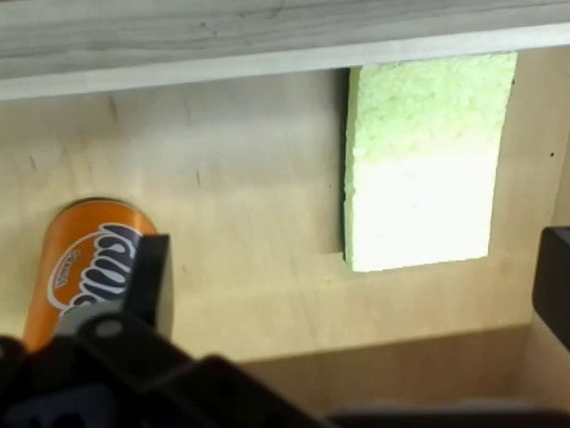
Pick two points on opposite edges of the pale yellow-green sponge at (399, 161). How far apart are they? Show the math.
Physical size: about 7.0 cm
Edges: (345, 160), (496, 163)
Size in pixels = sqrt((496 - 345)^2 + (163 - 160)^2) = 151 px
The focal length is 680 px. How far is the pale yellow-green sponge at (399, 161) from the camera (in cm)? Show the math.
Depth = focal length * physical size / size in pixels = 680 * 7.0 / 151 = 31.5 cm
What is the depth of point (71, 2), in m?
0.17
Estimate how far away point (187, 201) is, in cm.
32.3
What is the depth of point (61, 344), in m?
0.11
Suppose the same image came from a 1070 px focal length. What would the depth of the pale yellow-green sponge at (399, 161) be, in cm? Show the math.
Depth = focal length * physical size / size in pixels = 1070 * 7.0 / 151 = 49.6 cm
